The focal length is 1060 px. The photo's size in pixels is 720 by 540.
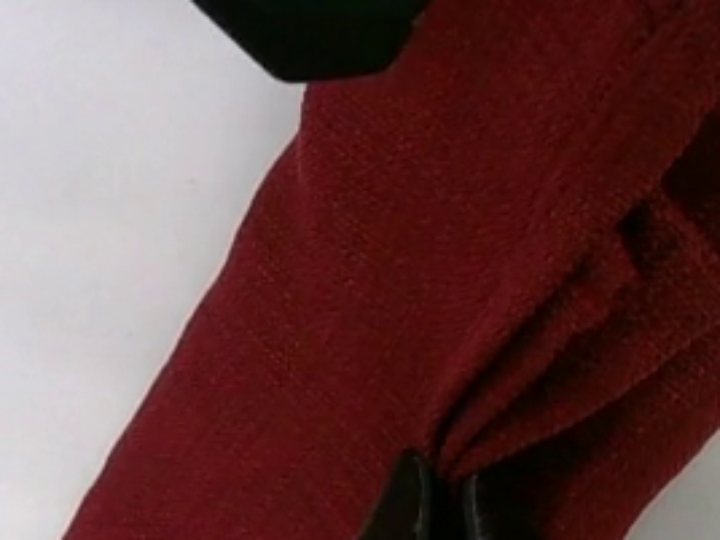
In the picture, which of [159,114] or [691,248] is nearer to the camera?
[691,248]

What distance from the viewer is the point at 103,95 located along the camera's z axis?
21.1 centimetres

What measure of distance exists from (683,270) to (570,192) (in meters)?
0.02

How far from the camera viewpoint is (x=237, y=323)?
7.19 inches

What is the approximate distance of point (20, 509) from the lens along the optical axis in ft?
0.75

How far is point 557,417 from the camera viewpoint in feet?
0.45

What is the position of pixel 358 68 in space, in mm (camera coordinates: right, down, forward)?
(0, -18, 99)

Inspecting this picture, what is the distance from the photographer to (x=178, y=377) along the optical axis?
190 millimetres

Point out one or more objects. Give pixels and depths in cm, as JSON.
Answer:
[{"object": "dark red napkin", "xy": [417, 243], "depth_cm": 16.0}]

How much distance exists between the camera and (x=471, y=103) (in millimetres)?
154

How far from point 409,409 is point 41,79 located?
107mm

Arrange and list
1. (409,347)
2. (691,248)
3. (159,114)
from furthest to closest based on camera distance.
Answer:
(159,114) > (409,347) > (691,248)

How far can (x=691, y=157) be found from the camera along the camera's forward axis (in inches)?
5.39

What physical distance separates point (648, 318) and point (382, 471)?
5.2 centimetres

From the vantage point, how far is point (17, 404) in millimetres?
227

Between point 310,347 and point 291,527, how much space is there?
30 millimetres

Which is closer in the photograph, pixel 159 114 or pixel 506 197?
pixel 506 197

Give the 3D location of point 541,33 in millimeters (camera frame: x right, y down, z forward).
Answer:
(25, -32, 146)
